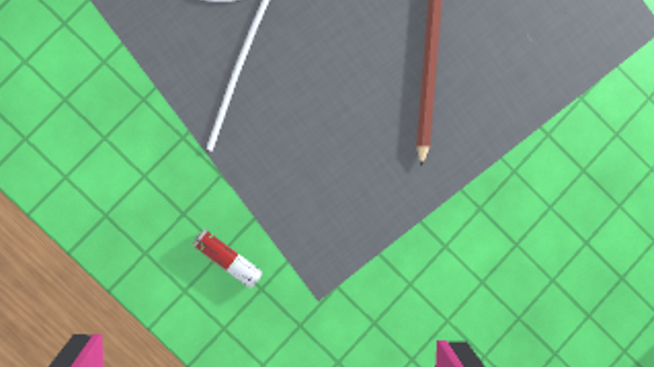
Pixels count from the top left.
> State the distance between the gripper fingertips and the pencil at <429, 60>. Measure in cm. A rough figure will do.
33 cm
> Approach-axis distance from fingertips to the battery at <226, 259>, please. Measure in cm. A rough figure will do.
26 cm
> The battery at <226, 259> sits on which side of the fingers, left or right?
Left
